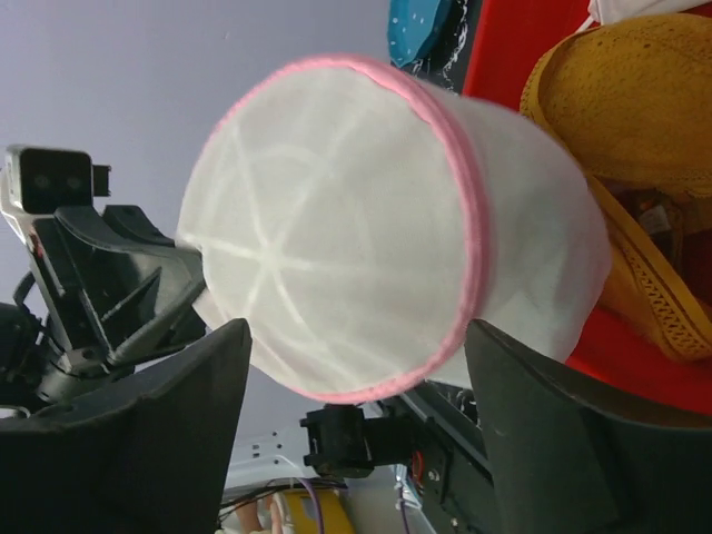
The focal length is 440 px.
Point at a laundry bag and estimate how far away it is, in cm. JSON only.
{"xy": [369, 210], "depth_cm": 15.8}
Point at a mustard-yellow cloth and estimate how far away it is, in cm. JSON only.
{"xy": [621, 91], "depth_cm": 21.9}
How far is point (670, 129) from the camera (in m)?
0.209
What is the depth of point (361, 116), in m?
0.159
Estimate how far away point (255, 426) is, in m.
0.864
